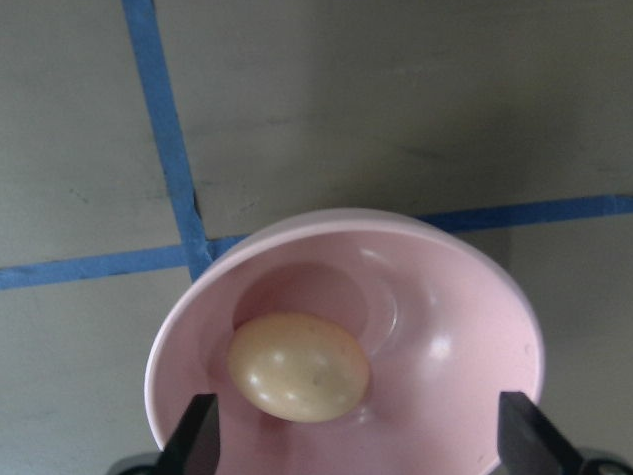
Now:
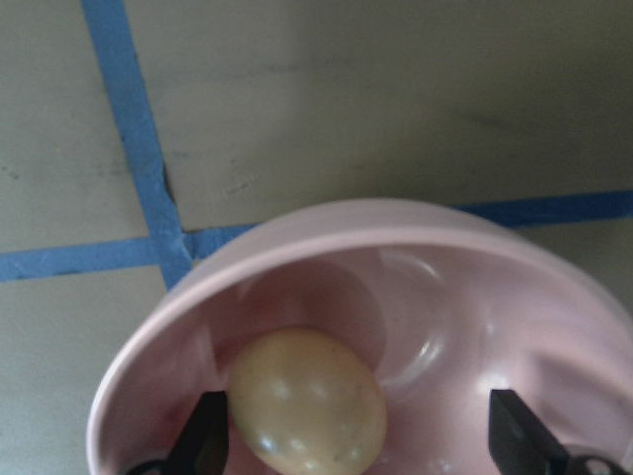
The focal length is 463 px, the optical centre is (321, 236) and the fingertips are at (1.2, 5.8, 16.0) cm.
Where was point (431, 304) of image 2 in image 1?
[391, 286]
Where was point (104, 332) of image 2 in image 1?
[143, 321]
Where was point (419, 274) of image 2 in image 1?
[381, 264]
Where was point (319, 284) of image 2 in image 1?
[308, 276]
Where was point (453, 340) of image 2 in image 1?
[410, 313]
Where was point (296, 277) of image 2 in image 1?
[290, 271]
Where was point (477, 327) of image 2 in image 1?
[424, 300]
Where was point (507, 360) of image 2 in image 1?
[449, 326]
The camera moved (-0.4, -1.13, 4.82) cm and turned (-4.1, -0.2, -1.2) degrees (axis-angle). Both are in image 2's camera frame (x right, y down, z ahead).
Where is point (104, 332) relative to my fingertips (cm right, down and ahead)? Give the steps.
Match in image 1: (143, 321)
Lens distortion: small
With the camera's turn undone = (143, 321) rotated by (4.1, 0.2, 1.2) degrees = (145, 283)
Disparity in y = 283 - 332 = -49 px
Pixels from centre = 283 - 236 = 47 px
Depth = (focal length × move down - pixels from centre × move ahead) / disparity = (463 × (-1.13) - 47 × 4.82) / (-49) = (-523.19 - 226.54) / (-49) = -749.73 / (-49) = 15.3 cm
Right of the camera = (x - centre x) × depth / focal length = (104 - 321) × 15.3 / 463 = -7.2 cm
Down from the camera = (y - centre y) × depth / focal length = (332 - 236) × 15.3 / 463 = 3.2 cm
From the fingertips = (right, down, depth) - fingertips = (-7.2, 3.2, 15.3) - (1.2, 5.8, 16.0) = (-8.4, -2.6, -0.7) cm
If I closed now, would that point be between the fingertips? no
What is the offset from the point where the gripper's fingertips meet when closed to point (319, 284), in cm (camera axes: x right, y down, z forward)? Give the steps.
Match in image 1: (308, 276)
Lens distortion: small
With the camera's turn undone = (308, 276) rotated by (4.1, 0.2, 1.2) degrees = (309, 243)
Disparity in y = 243 - 284 = -41 px
Pixels from centre = 243 - 236 = 7 px
Depth = (focal length × move down - pixels from centre × move ahead) / disparity = (463 × (-1.13) - 7 × 4.82) / (-41) = (-523.19 - 33.74) / (-41) = -556.93 / (-41) = 13.6 cm
Right of the camera = (x - centre x) × depth / focal length = (319 - 321) × 13.6 / 463 = -0.1 cm
Down from the camera = (y - centre y) × depth / focal length = (284 - 236) × 13.6 / 463 = 1.4 cm
From the fingertips = (right, down, depth) - fingertips = (-0.1, 1.4, 13.6) - (1.2, 5.8, 16.0) = (-1.3, -4.4, -2.4) cm
If I closed now, would that point be between the fingertips? no
